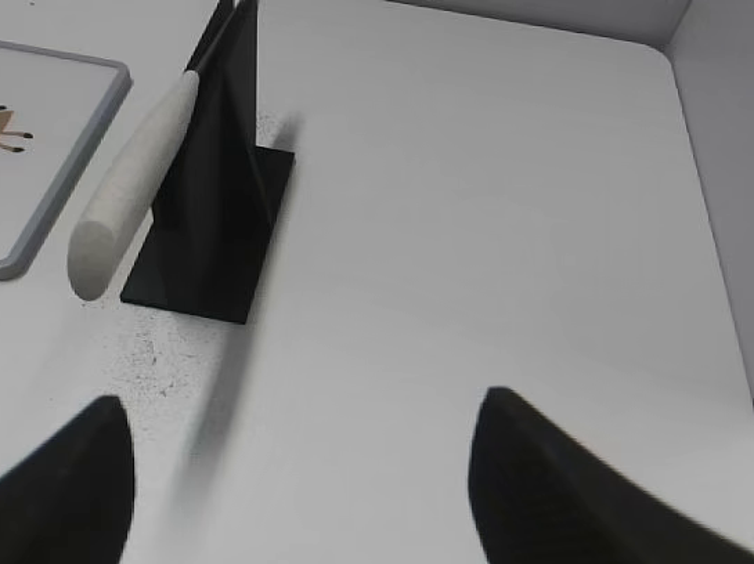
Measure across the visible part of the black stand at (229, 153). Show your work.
Actual size ≈ 17.5 cm
Edge pixels: (183, 311), (257, 59)
Size in the image = √((257 - 183)² + (311 - 59)²) = 263 px
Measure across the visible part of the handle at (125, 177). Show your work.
Actual size ≈ 2.0 cm
Edge pixels: (109, 169), (154, 193)
Size in the image = √((154 - 109)² + (193 - 169)²) = 51 px
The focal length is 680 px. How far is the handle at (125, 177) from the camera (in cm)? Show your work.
Depth = focal length × actual size / size in the image = 680 × 2.0 / 51 = 26.7 cm
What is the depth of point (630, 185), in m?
0.519
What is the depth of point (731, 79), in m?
0.516
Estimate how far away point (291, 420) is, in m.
0.380
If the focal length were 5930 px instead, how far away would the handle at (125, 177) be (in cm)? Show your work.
Depth = focal length × actual size / size in the image = 5930 × 2.0 / 51 = 232.5 cm
